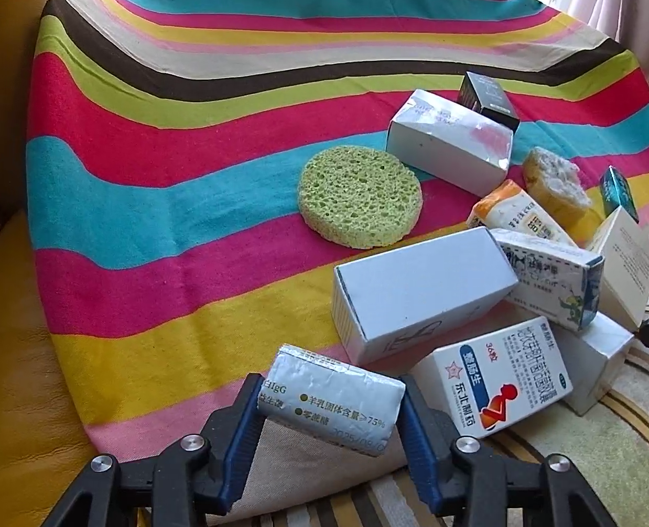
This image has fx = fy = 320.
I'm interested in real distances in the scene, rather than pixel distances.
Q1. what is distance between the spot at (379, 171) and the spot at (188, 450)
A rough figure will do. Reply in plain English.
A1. Looks like 19 cm.

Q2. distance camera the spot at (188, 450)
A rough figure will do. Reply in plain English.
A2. I'd say 7 cm.

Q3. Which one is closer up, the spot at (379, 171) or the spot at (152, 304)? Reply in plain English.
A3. Should be the spot at (152, 304).

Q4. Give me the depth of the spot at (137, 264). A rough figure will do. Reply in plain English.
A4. Its depth is about 17 cm.

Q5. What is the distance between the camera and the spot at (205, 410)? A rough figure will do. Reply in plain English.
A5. It's roughly 14 cm from the lens.

